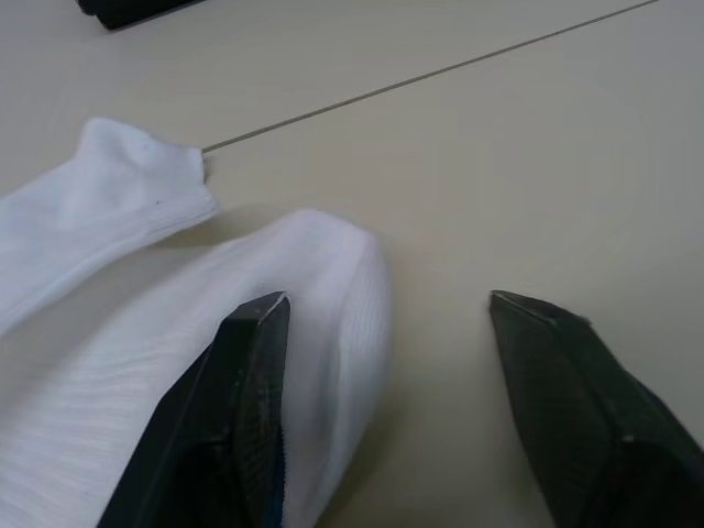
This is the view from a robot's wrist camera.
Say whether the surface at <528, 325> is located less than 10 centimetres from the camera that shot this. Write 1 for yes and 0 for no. 1
